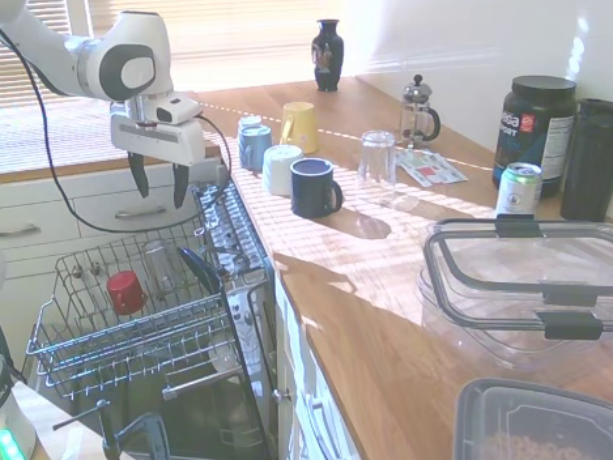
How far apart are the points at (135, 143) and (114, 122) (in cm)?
5.8
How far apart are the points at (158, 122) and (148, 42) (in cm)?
13.5
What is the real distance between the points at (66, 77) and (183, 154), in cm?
22.6
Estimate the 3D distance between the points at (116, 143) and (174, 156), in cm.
14.2
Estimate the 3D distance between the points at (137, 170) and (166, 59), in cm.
23.3
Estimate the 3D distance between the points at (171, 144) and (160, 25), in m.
0.20
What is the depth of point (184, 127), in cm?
85.8
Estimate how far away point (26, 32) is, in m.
0.74
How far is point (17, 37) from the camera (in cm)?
73.3
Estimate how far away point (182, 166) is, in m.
0.91
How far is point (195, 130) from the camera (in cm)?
87.3
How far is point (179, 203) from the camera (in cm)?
95.1
